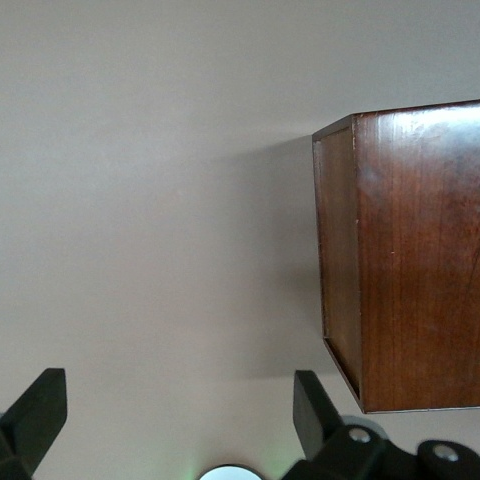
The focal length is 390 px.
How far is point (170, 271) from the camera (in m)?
0.657
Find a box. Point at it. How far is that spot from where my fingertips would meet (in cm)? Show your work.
Where the fingertips would meet: pixel (179, 390), depth: about 16.4 cm
Box: pixel (432, 250), depth: about 41.6 cm
Ahead = object depth - fingertip depth = 41.6 - 16.4 = 25.2 cm
Right of the fingertips: about 25.7 cm
Down from the fingertips: about -5.6 cm
Distance = sqrt(ahead^2 + right^2 + down^2) = sqrt(25.2^2 + 25.7^2 + (-5.6)^2) = 36.4 cm
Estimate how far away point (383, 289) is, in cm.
42.8
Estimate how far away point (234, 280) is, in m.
0.652
